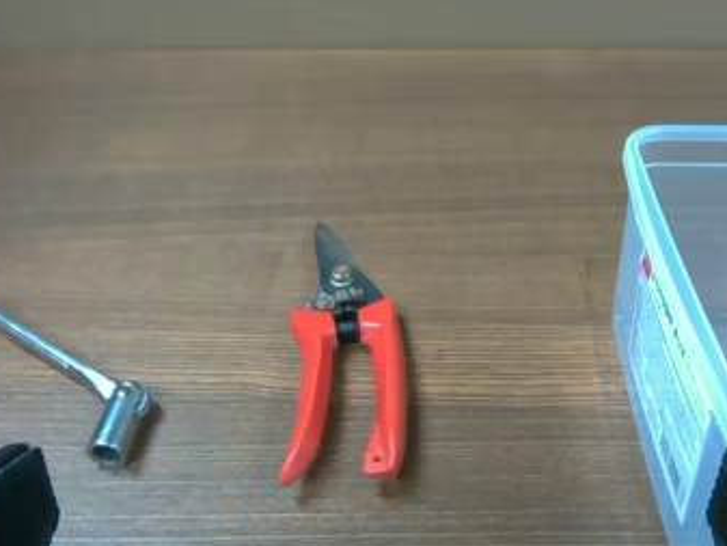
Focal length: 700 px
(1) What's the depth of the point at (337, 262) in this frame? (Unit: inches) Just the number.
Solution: 15.1
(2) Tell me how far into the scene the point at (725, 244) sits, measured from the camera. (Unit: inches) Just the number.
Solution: 11.9
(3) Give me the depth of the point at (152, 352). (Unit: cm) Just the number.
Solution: 34.2
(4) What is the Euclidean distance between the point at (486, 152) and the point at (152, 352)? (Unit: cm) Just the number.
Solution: 25.2
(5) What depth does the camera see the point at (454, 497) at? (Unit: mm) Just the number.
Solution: 274
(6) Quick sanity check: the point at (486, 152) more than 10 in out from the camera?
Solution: Yes.
